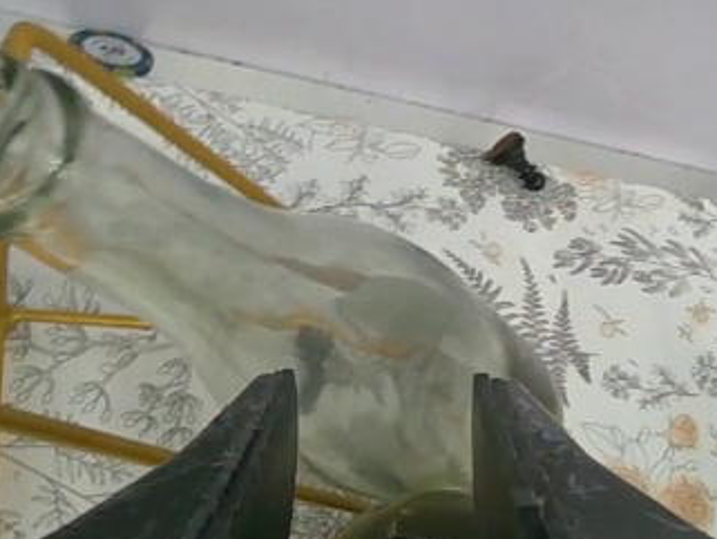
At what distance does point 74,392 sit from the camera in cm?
39.2

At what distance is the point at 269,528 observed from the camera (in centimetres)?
8.7

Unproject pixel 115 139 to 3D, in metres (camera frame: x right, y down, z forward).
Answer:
(-0.044, -0.023, 0.177)

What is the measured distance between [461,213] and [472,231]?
0.42 inches

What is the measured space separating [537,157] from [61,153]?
15.26 inches

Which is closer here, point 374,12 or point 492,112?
point 374,12

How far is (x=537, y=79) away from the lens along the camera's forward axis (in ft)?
1.629

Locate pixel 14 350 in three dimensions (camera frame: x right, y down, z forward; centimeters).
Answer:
(-13.7, 3.2, 39.1)

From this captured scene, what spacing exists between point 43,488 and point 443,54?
27.1 cm

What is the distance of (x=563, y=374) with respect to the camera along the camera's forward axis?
0.476 m

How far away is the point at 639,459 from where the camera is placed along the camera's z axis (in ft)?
1.552

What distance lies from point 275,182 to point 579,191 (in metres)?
0.172

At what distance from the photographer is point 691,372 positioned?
1.651ft

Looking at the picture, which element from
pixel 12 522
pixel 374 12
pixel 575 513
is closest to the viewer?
pixel 575 513

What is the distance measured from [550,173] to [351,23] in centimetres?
13.9

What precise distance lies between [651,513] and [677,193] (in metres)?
0.488

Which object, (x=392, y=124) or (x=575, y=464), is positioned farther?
(x=392, y=124)

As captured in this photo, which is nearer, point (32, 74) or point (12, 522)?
point (32, 74)

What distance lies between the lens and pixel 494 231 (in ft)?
1.613

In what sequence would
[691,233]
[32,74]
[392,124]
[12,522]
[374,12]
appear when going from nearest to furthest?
[32,74], [12,522], [374,12], [392,124], [691,233]

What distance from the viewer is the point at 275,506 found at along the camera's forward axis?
0.302 ft

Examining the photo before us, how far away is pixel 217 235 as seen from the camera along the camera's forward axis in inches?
7.72

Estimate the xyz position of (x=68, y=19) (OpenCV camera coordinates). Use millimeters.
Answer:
(-136, -118, 462)
